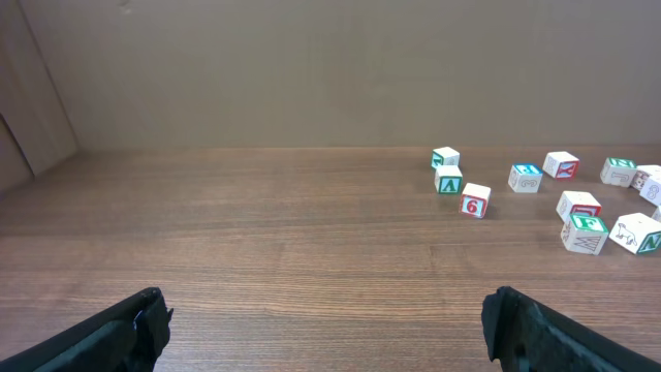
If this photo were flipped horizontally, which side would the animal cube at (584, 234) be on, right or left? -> left
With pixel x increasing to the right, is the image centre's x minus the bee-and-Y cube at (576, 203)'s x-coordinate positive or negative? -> negative
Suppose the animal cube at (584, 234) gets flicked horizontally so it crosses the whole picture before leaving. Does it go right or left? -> left
